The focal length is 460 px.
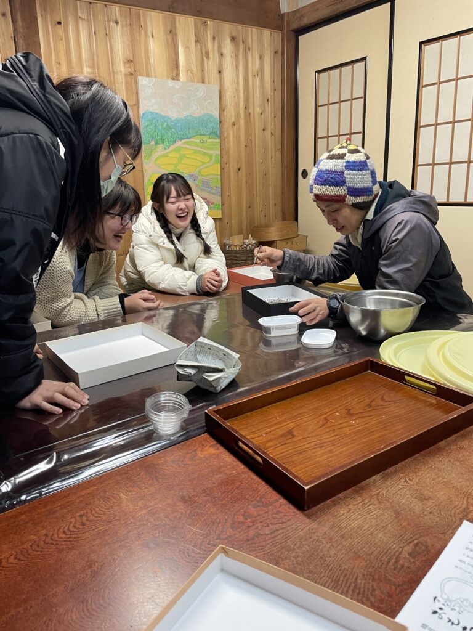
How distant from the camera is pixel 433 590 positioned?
1.74ft

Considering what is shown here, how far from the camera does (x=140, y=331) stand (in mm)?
1413

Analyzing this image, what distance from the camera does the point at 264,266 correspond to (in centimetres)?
262

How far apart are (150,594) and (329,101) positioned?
4.65 meters

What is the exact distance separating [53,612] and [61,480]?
0.83 feet

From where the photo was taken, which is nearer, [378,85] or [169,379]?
[169,379]

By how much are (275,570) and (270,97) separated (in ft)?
15.7

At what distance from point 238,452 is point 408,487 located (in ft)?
0.91

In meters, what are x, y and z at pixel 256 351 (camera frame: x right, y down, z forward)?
(0.06, 0.10, 1.29)

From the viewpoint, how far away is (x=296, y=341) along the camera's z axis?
1.36 meters

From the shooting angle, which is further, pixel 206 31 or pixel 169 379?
pixel 206 31

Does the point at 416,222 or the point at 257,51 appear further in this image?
the point at 257,51

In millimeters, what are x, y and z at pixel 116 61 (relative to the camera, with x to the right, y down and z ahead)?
(-959, -2028, 3682)

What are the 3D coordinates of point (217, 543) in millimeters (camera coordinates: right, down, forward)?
(-25, 304, 615)

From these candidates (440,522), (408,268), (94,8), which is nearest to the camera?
(440,522)

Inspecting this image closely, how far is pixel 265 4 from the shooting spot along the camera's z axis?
172 inches

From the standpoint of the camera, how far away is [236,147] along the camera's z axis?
4484 mm

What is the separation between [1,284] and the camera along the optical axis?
0.89 m

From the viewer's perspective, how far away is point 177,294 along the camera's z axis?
226cm

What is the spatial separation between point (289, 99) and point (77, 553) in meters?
4.86

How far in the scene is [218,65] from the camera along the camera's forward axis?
13.8 feet

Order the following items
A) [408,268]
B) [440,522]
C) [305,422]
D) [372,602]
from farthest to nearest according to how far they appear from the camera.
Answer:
[408,268], [305,422], [440,522], [372,602]

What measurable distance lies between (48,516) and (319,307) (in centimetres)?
101
